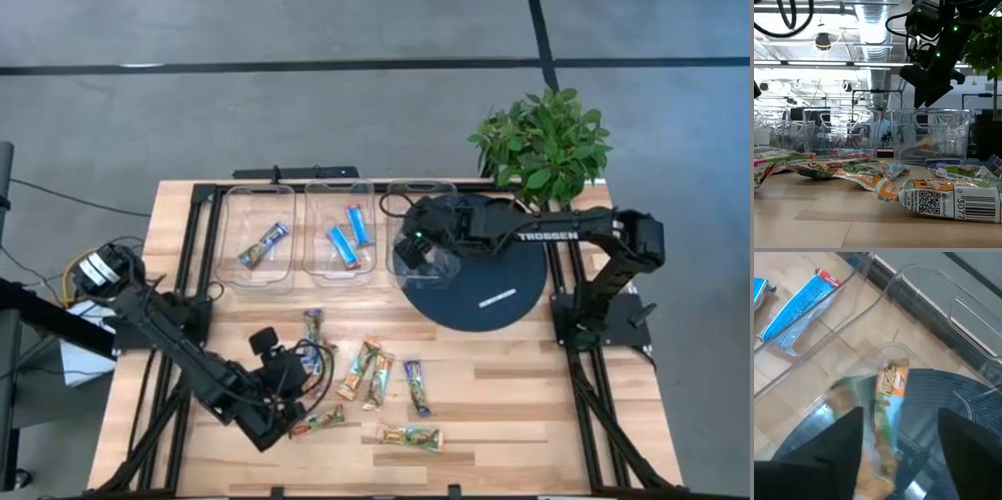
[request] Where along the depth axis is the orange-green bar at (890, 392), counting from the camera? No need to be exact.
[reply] 237 mm
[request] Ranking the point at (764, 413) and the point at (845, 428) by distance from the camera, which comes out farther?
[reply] the point at (764, 413)
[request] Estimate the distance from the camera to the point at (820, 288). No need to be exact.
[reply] 268 mm
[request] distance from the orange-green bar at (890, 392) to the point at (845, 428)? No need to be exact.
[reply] 159 mm
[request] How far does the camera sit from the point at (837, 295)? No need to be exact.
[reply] 285 mm
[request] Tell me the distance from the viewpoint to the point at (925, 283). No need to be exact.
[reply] 299 mm
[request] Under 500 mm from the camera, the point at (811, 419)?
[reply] yes
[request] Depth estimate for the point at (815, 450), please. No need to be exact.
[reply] 64 mm
